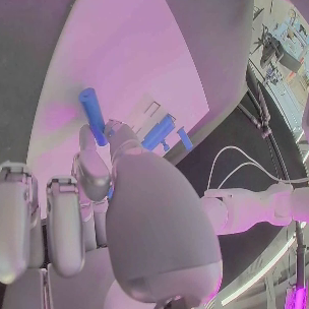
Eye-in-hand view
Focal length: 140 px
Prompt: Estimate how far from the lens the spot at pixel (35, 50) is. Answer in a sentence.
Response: From the viewpoint of this photo, the spot at pixel (35, 50) is 2 in away.

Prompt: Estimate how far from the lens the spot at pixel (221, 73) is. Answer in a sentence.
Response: From the viewpoint of this photo, the spot at pixel (221, 73) is 10 in away.

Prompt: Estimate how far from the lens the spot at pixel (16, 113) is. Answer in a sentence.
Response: From the viewpoint of this photo, the spot at pixel (16, 113) is 3 in away.

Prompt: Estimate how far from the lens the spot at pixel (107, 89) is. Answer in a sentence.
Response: From the viewpoint of this photo, the spot at pixel (107, 89) is 5 in away.

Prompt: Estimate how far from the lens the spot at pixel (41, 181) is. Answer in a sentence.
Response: From the viewpoint of this photo, the spot at pixel (41, 181) is 6 in away.

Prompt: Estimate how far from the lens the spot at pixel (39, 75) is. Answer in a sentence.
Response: From the viewpoint of this photo, the spot at pixel (39, 75) is 3 in away.

